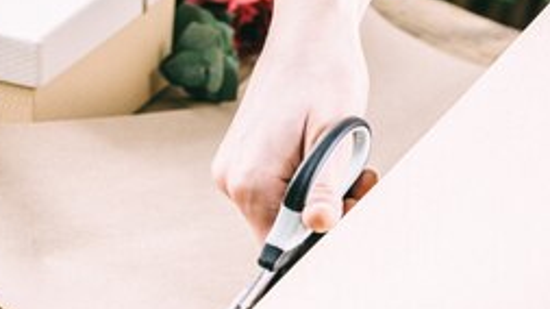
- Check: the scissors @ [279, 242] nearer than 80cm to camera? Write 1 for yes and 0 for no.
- 0
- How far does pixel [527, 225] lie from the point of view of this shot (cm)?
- The depth is 115.0cm.
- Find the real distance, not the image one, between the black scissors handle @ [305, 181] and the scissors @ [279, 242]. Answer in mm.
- Straight line: 40mm.
